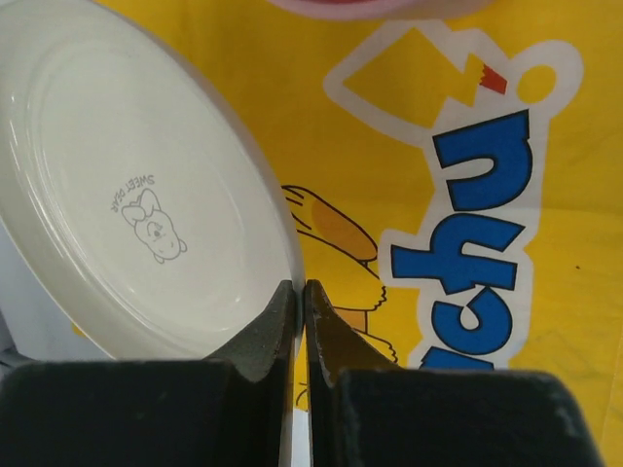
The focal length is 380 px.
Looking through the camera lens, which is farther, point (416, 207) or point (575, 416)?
point (416, 207)

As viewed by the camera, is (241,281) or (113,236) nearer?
(241,281)

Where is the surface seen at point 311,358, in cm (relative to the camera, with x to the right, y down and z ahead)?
(0.0, 2.6, 8.1)

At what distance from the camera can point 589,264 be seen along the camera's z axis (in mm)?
184

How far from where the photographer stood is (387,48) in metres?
0.192

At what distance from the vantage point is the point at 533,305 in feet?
0.668

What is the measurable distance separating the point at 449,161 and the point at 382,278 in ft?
0.269

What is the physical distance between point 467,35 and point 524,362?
0.178m

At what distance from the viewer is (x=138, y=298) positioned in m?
0.211

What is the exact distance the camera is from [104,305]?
0.218 metres

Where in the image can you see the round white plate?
(136, 195)

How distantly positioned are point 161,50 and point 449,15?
0.425ft

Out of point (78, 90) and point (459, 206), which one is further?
point (459, 206)

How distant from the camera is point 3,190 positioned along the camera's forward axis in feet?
0.660

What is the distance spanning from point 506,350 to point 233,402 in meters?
0.227

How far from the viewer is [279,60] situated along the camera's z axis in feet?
0.722

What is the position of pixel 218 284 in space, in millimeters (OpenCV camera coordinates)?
(-44, 23, 181)

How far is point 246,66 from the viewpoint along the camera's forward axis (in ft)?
0.756
